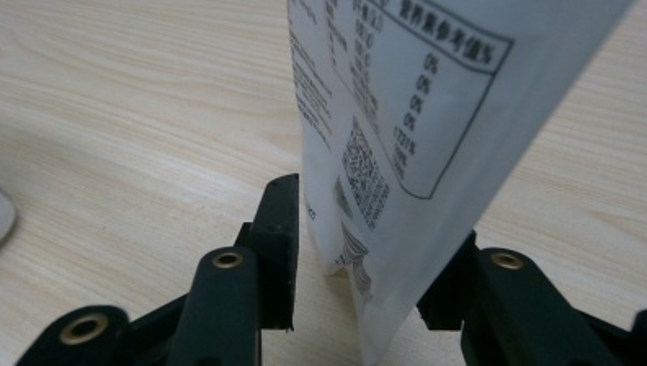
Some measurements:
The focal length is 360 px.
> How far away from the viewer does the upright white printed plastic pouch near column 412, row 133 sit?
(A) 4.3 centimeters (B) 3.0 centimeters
A
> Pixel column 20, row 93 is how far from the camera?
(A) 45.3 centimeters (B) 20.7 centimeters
B
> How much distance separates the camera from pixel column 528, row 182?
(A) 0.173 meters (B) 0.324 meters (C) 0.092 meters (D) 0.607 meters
A
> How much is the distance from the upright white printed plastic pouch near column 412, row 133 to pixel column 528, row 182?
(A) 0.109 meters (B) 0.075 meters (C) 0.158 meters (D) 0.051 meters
C
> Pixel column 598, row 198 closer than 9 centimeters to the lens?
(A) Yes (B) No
B
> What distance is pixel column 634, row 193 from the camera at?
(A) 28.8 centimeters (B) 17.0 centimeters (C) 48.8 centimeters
B
